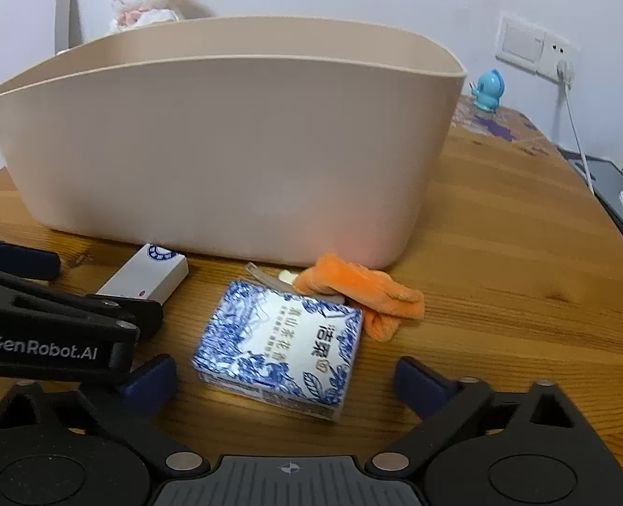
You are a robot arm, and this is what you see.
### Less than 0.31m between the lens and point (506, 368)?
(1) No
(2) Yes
(2)

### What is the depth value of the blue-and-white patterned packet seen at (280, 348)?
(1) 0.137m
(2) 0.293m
(1)

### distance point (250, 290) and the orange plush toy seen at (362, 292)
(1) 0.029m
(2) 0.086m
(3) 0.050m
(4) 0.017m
(3)

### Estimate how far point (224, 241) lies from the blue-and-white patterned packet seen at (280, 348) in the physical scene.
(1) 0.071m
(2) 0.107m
(1)

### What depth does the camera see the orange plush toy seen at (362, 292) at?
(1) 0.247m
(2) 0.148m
(2)

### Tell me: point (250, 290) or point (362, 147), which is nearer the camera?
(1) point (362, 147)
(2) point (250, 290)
(1)

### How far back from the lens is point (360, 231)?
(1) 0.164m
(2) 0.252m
(1)

